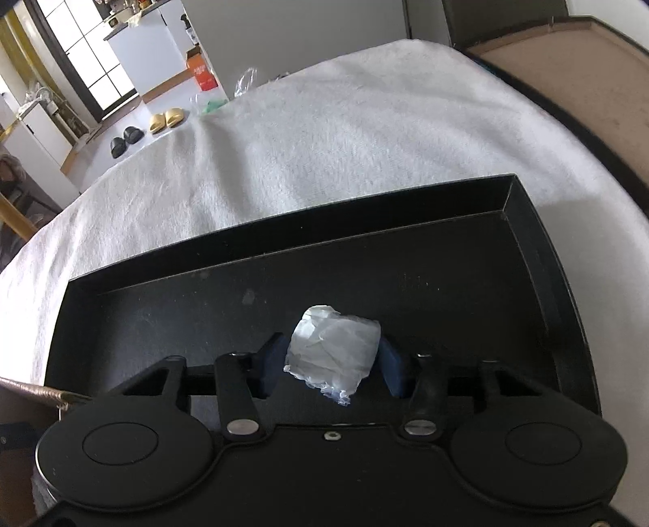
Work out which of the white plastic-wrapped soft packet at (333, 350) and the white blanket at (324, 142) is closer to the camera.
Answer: the white plastic-wrapped soft packet
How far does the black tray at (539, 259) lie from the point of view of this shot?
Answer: 138 millimeters
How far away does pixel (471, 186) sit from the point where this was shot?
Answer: 163 millimeters
